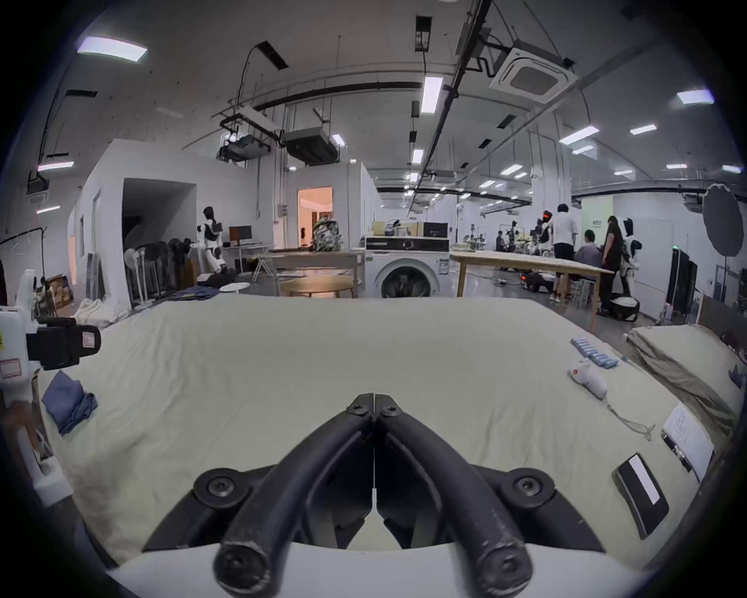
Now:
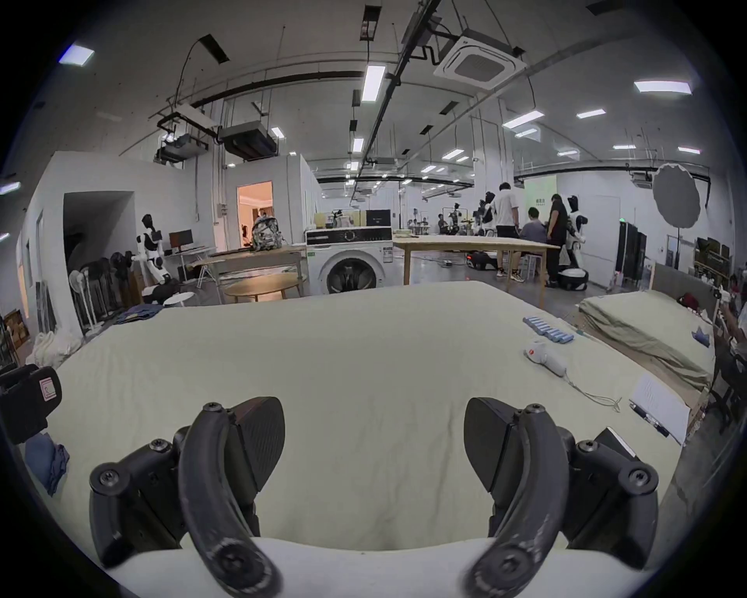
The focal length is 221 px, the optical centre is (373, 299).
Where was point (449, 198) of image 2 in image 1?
[507, 215]
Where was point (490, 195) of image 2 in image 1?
[548, 214]
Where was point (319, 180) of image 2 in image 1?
[378, 189]
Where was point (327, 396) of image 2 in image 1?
[374, 388]
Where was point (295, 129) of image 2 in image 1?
[356, 138]
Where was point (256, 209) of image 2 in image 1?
[315, 213]
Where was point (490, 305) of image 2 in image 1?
[540, 324]
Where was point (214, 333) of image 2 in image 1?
[269, 319]
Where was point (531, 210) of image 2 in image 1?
[588, 233]
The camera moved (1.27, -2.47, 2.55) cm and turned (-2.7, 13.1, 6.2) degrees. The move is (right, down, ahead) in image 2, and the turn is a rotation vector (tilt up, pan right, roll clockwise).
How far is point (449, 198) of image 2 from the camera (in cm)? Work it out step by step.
Same point in image 1: (507, 215)
Lens distortion: too large to triangulate
Depth by eye ≈ 742.3 cm
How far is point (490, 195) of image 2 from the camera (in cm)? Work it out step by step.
Same point in image 1: (548, 214)
Lens distortion: too large to triangulate
Depth by eye ≈ 368.0 cm
